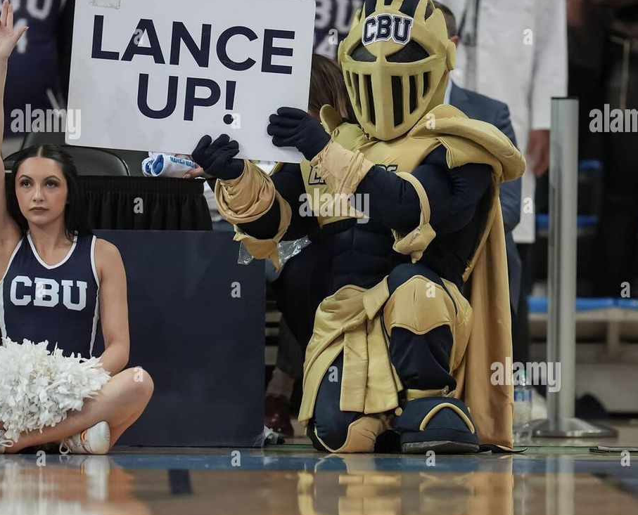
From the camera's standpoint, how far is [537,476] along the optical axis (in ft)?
15.2

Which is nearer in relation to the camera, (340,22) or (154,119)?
(154,119)

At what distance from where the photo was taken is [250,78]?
5.60m

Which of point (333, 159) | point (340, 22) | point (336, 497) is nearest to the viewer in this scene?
point (336, 497)

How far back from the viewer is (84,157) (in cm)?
724

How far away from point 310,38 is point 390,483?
1649 mm

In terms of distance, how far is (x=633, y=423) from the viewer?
30.7 ft

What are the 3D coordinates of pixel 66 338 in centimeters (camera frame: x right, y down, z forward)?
(-61, 19, 553)

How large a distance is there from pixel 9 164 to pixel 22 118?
211 centimetres

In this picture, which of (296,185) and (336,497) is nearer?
(336,497)

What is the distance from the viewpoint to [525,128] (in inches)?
368

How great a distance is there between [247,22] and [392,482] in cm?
167

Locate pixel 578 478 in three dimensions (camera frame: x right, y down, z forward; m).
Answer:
(0.51, 0.44, 4.56)

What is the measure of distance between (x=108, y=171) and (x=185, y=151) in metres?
1.67

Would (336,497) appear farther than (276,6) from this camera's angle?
No

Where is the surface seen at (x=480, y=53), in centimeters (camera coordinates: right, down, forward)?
(66, -83, 933)

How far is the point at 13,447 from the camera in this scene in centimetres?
527

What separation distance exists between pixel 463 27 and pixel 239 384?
371cm

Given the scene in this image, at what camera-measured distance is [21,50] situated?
357 inches

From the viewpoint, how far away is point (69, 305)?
5.55 m

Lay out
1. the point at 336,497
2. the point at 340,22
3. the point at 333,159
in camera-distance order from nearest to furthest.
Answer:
the point at 336,497 < the point at 333,159 < the point at 340,22

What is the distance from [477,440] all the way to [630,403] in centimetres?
440

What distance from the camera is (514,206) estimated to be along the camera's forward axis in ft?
24.7
